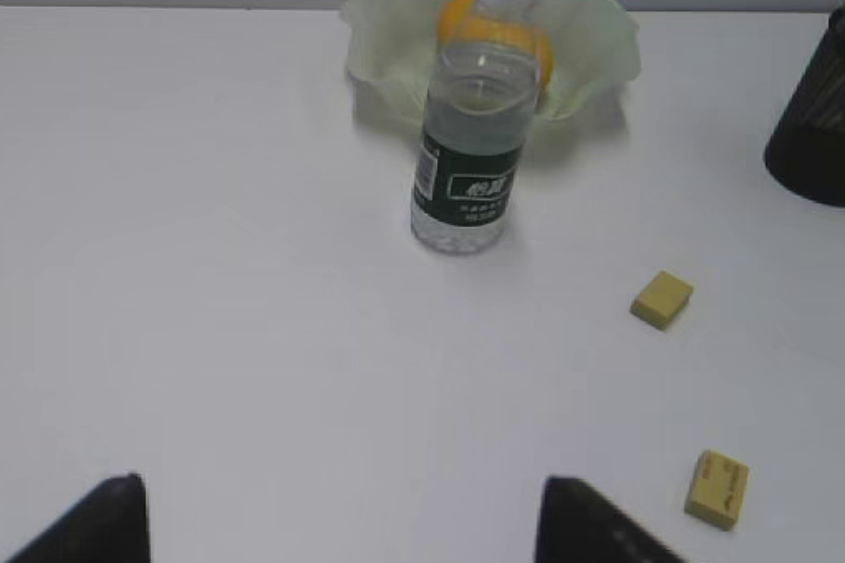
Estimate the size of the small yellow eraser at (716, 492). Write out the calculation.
Physical size ≈ 3.3 cm
Edge pixels: (708, 523), (727, 457)
Size in pixels = √((727 - 708)² + (523 - 457)²) = 69 px
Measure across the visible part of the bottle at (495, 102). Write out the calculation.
Physical size ≈ 5.7 cm
Edge pixels: (429, 85), (532, 112)
Size in pixels = √((532 - 429)² + (112 - 85)²) = 106 px
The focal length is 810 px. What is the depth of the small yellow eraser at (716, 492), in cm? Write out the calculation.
Distance = focal length × physical size / size in pixels = 810 × 3.3 / 69 = 38.7 cm
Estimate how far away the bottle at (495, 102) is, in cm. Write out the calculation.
Distance = focal length × physical size / size in pixels = 810 × 5.7 / 106 = 43.6 cm
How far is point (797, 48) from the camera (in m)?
0.67
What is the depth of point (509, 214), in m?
0.53
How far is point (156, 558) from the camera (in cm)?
36.8
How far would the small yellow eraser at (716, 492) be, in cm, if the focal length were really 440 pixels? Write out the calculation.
Distance = focal length × physical size / size in pixels = 440 × 3.3 / 69 = 21.0 cm
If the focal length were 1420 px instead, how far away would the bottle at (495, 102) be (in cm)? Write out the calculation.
Distance = focal length × physical size / size in pixels = 1420 × 5.7 / 106 = 76.4 cm
